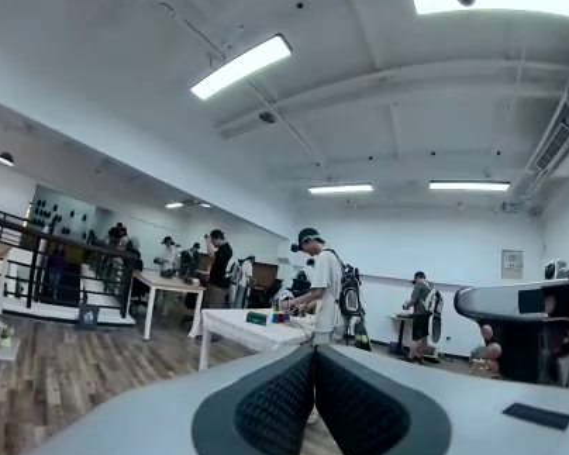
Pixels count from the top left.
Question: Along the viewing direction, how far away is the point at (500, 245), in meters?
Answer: 3.620

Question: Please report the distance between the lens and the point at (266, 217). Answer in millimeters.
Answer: 5876

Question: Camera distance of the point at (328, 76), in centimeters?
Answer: 285.1

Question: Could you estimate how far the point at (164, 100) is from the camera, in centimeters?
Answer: 347.5

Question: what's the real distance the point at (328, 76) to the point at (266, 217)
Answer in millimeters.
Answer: 3798

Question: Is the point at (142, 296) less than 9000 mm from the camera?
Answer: yes

